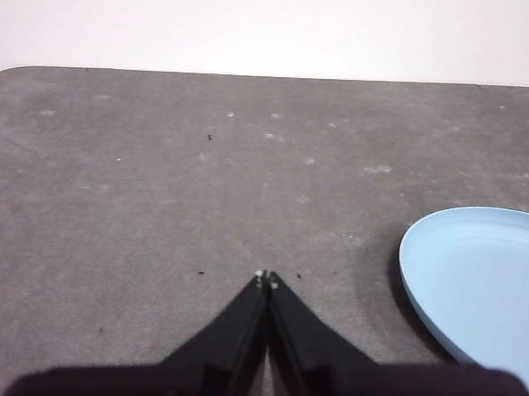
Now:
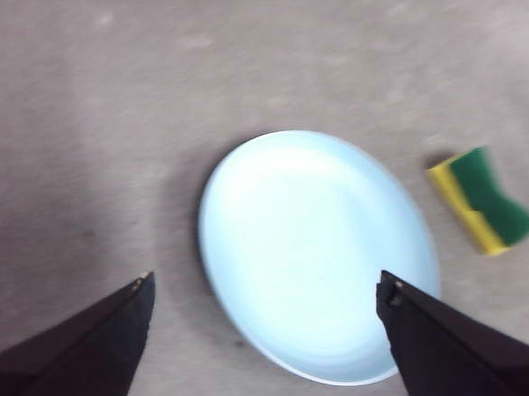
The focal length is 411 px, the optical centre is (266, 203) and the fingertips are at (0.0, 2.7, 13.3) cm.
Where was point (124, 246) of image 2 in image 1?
[327, 287]
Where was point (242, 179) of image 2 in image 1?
[437, 242]
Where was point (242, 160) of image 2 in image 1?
[434, 226]
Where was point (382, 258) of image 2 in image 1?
out of view
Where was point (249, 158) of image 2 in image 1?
[441, 226]
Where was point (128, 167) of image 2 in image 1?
[328, 237]
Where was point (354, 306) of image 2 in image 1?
out of view
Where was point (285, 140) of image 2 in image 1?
[475, 212]
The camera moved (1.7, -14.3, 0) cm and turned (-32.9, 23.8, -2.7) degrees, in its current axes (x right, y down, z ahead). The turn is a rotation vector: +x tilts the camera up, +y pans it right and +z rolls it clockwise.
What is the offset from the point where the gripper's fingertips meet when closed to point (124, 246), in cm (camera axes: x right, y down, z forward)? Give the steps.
Match in image 1: (327, 287)
Lens distortion: small
Without the rotation = (327, 287) rotated by (32.9, -23.8, 2.7) degrees = (148, 36)
Disparity in y = 36 - 246 = -210 px
Pixels from centre = 36 - 203 = -167 px
Depth = (focal length * move down - pixels from centre * move ahead) / disparity = (411 * (-14.3) - (-167) * 0) / (-210) = (-5877.3 - 0) / (-210) = -5877.3 / (-210) = 28.0 cm
Right of the camera = (x - centre x) * depth / focal length = (124 - 266) * 28.0 / 411 = -9.7 cm
Down from the camera = (y - centre y) * depth / focal length = (246 - 203) * 28.0 / 411 = 2.9 cm
Offset = (right, down, depth) - fingertips = (-9.7, 2.9, 28.0) - (0.0, 2.7, 13.3) = (-9.7, 0.2, 14.7) cm
Would the fingertips close on that exact spot? no
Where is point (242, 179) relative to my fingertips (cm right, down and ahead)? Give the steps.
Match in image 1: (437, 242)
Lens distortion: small
Without the rotation = (437, 242) rotated by (32.9, -23.8, 2.7) degrees = (265, -3)
Disparity in y = -3 - 179 = -182 px
Pixels from centre = -3 - 203 = -206 px
Depth = (focal length * move down - pixels from centre * move ahead) / disparity = (411 * (-14.3) - (-206) * 0) / (-182) = (-5877.3 - 0) / (-182) = -5877.3 / (-182) = 32.3 cm
Right of the camera = (x - centre x) * depth / focal length = (242 - 266) * 32.3 / 411 = -1.9 cm
Down from the camera = (y - centre y) * depth / focal length = (179 - 203) * 32.3 / 411 = -1.9 cm
Offset = (right, down, depth) - fingertips = (-1.9, -1.9, 32.3) - (0.0, 2.7, 13.3) = (-1.9, -4.6, 19.0) cm
Would the fingertips close on that exact spot? no
